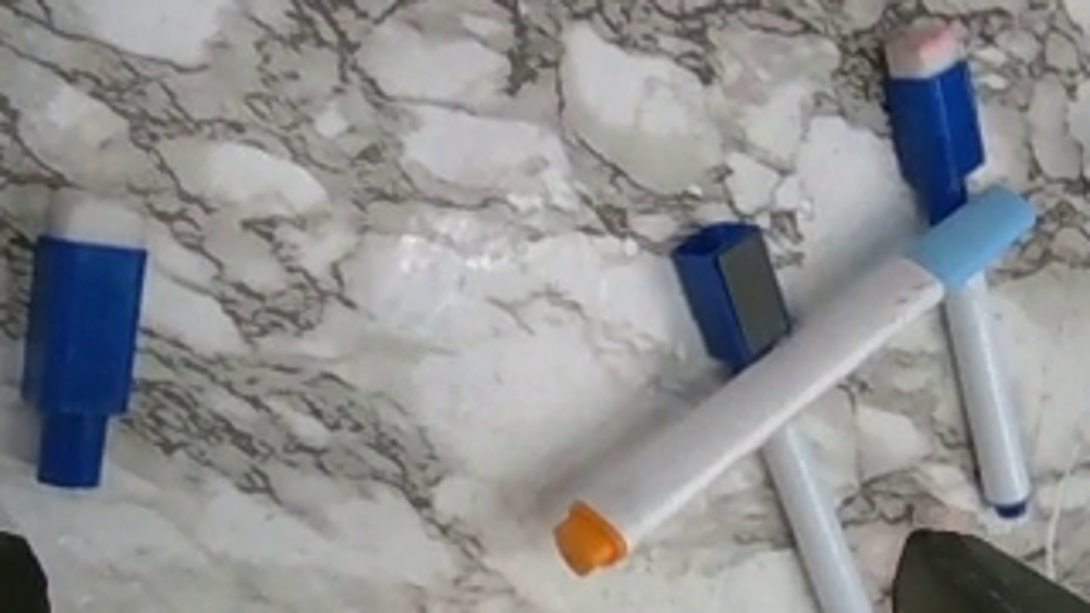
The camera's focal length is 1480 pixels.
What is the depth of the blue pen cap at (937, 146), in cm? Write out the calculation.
Real span ≈ 3.8 cm
Edge pixels: (918, 29), (949, 214)
Span in the image = √((949 − 918)² + (214 − 29)²) = 188 px
Depth = focal length × real span / span in the image = 1480 × 3.8 / 188 = 29.9 cm
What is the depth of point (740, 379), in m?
0.269
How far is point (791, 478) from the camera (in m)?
0.289
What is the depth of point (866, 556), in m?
0.315
